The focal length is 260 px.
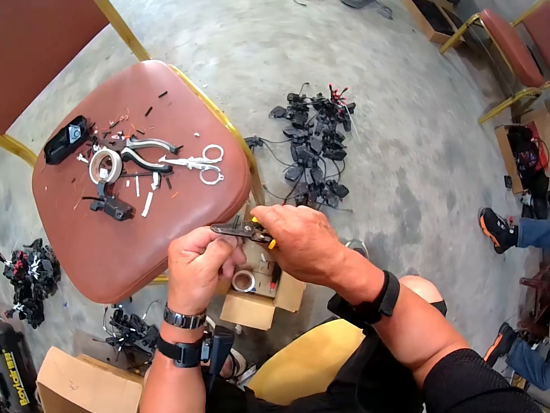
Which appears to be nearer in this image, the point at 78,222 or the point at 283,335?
the point at 78,222

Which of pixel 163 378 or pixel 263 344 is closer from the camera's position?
pixel 163 378

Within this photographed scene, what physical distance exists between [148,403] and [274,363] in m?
0.335

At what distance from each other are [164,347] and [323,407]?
0.336 m

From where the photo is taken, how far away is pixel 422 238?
83.8 centimetres

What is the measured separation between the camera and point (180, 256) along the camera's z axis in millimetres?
275

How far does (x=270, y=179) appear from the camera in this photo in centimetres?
84.3

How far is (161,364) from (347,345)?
1.361ft

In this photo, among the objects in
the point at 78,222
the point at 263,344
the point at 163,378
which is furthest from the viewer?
the point at 263,344

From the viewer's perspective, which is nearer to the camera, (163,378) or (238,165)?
(163,378)

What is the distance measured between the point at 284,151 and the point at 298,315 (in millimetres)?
539

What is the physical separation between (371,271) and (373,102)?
81.1 centimetres

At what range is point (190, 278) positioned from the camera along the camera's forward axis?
10.53 inches

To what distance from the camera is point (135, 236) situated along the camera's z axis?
34.2 cm

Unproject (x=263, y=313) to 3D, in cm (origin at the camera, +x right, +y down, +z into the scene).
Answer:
(-2.5, 29.2, 65.7)

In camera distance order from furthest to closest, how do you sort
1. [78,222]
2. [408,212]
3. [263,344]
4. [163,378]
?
[408,212] > [263,344] > [78,222] > [163,378]

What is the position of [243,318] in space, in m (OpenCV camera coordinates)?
(-0.079, 0.299, 0.637)

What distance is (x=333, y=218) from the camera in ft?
2.696

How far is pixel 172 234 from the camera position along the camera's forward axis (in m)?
0.351

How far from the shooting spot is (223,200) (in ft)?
1.208

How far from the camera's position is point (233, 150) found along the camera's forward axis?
1.237 feet

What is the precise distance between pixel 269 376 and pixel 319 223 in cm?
38.6

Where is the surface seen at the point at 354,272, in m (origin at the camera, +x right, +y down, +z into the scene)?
(0.101, 0.080, 0.302)
